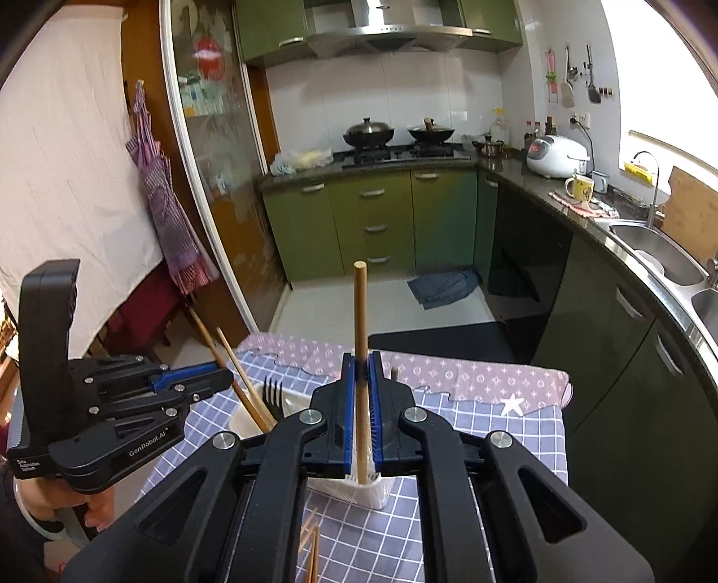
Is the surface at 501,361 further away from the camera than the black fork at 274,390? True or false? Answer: true
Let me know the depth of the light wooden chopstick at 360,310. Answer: roughly 0.109 m
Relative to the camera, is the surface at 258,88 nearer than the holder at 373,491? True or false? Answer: false
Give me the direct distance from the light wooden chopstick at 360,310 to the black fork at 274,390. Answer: roughly 0.174 m
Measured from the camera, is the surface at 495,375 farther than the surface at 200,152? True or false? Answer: false
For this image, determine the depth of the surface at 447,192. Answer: roughly 1.457 m
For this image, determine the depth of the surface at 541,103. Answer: roughly 1.084 m
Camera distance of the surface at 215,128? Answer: roughly 1.023 m
